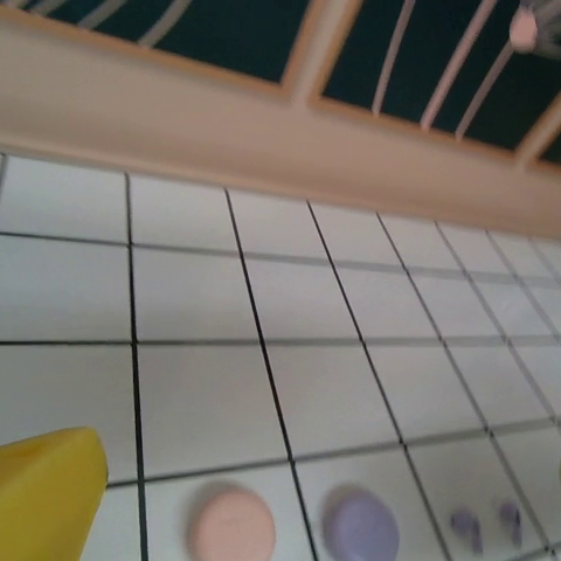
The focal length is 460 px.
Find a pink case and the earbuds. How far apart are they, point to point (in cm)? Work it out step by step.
Pink case: pixel (233, 527), depth: about 26.3 cm
Earbuds: pixel (466, 524), depth: about 33.7 cm
Gap in the image plane: about 16.1 cm
Depth gap = 33.7 - 26.3 = 7.4 cm
Straight-line distance = sqrt(gap in the image plane^2 + depth gap^2) = sqrt(16.1^2 + 7.4^2) = 17.7 cm
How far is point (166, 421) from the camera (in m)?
0.306
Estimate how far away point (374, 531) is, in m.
0.293
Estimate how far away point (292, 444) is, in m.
0.333
